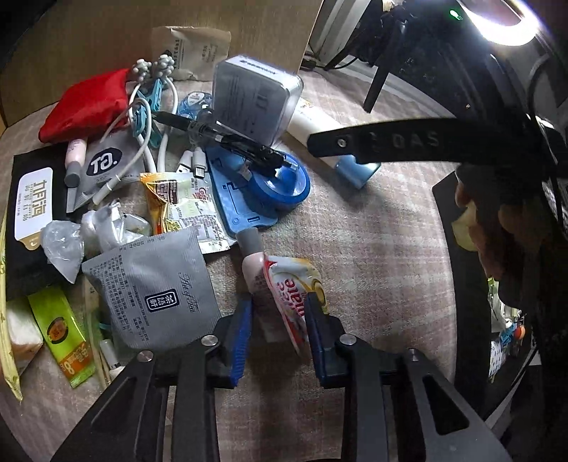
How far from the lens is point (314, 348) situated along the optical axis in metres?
0.082

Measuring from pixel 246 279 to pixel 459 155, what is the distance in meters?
0.130

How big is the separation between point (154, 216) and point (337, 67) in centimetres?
37.7

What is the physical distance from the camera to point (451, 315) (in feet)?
0.590

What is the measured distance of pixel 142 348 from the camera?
0.302ft

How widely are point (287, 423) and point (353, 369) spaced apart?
101 millimetres

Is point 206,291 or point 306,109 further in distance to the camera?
point 306,109

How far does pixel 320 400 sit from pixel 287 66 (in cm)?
34.0

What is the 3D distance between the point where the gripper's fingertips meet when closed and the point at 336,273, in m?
0.050

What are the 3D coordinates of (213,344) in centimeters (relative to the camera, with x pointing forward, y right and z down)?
(7.4, -2.6, 4.0)

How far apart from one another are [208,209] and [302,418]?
16.2cm

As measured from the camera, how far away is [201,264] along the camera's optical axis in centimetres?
11.8

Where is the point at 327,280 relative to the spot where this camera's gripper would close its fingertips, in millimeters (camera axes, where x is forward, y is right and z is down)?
(24, 33, -5)

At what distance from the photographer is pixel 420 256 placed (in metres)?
0.190

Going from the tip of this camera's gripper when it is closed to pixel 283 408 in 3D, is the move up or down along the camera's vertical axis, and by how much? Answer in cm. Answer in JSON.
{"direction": "down", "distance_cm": 7.9}

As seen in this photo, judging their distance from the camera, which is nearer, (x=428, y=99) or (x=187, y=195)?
(x=187, y=195)

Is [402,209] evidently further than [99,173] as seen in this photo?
Yes

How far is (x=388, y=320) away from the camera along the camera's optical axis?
0.516 ft

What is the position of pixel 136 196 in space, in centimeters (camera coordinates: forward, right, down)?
(13.5, -10.9, -3.2)

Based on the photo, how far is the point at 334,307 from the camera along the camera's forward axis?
0.149m

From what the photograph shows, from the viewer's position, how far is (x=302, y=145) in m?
0.192

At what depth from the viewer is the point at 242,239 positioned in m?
0.136

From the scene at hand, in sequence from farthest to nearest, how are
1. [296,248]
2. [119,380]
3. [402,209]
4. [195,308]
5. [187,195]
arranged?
[402,209] → [296,248] → [187,195] → [195,308] → [119,380]

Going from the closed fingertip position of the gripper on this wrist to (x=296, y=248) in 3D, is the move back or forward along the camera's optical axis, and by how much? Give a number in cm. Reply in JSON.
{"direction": "forward", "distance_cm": 2.6}

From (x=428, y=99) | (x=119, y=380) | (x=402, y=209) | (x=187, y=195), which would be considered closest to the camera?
(x=119, y=380)

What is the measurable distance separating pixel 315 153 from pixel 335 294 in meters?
0.104

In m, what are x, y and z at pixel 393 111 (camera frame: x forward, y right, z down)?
(0.288, 0.190, -0.218)
